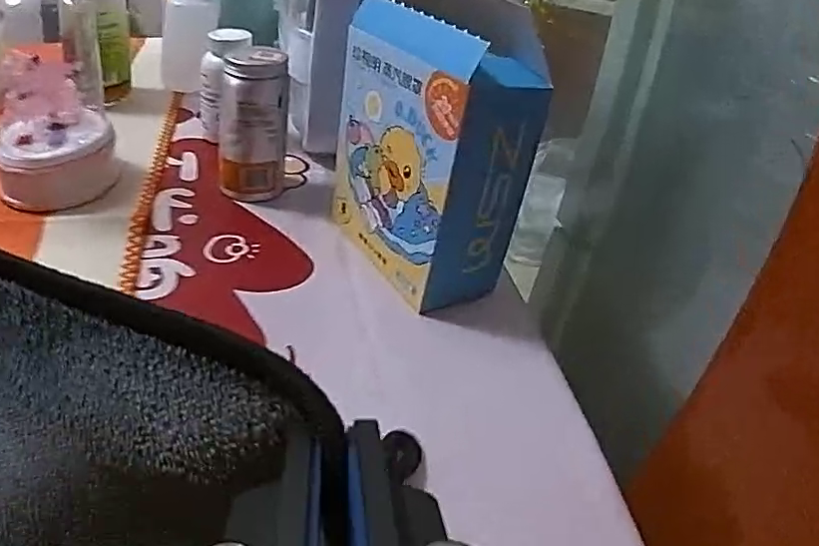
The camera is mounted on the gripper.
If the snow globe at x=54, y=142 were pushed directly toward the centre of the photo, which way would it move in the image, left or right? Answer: Right.
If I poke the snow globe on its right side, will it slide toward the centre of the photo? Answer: No.
